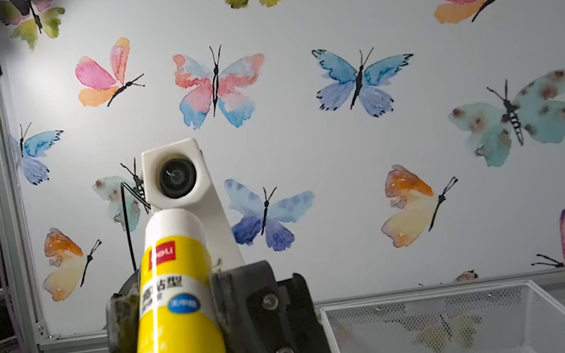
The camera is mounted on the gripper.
Checking: how far is point (157, 90) from my camera right now?
[1] 14 inches
[2] 25 inches
Answer: [2]
Looking at this photo, what's the depth of point (467, 318)?
[1] 54 inches
[2] 37 inches
[3] 26 inches
[4] 79 inches
Answer: [3]
If you measured straight from point (103, 82) to point (411, 193) with a ruler, what would you get?
[1] 13 inches
[2] 20 inches
Answer: [2]
Find the distance between point (411, 193) and the camera.
[1] 27 inches
[2] 44 inches
Answer: [1]
